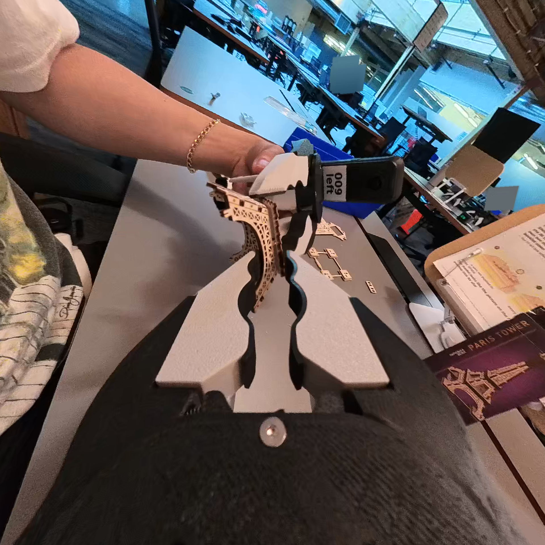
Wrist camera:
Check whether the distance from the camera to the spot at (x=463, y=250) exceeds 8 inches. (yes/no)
Yes
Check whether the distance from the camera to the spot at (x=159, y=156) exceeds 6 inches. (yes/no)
Yes
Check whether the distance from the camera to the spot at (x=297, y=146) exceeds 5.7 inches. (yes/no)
Yes
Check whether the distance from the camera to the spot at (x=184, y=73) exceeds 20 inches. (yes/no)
Yes
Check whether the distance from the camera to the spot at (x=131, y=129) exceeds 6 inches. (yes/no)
Yes
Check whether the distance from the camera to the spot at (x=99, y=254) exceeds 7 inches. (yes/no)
Yes
